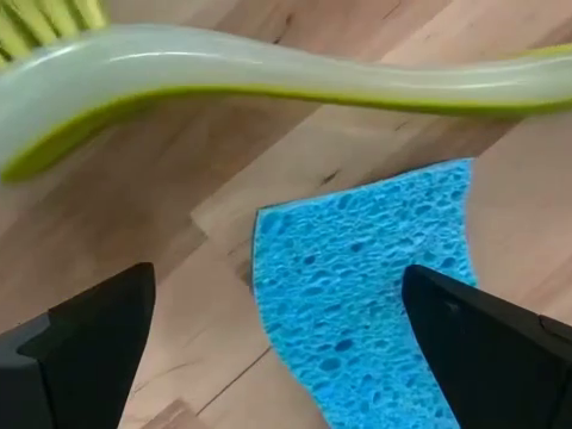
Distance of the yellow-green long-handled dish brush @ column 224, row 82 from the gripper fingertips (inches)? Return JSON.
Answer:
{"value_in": 2.2}
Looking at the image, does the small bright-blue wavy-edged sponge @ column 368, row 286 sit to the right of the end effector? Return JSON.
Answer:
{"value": true}
